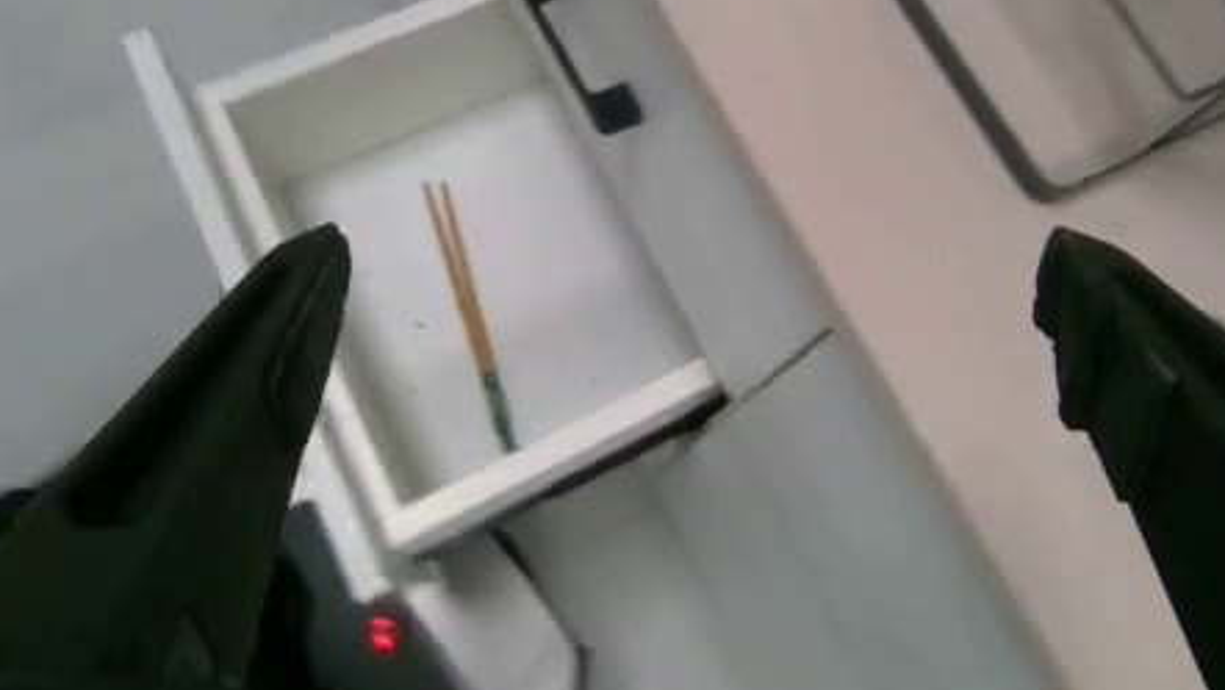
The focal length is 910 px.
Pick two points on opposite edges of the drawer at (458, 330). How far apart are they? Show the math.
True span ~ 32.9 cm
Edge pixels: (316, 46), (540, 494)
Span in the image = sqrt((540 - 316)**2 + (494 - 46)**2) = 501 px
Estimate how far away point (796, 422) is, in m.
0.409
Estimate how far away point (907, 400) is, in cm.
28.1
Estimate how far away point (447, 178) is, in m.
0.719
